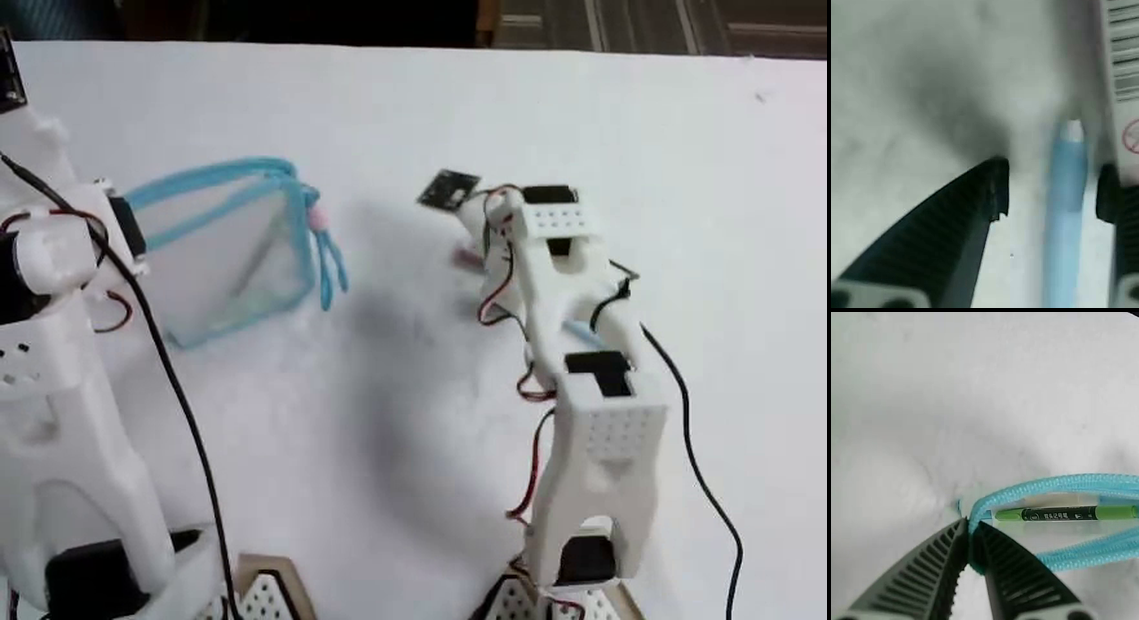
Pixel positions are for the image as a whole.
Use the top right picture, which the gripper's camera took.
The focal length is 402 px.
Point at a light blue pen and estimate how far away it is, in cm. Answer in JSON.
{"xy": [1065, 206], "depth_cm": 15.1}
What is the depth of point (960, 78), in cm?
13.4
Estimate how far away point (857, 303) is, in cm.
7.3
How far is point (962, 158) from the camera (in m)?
0.148
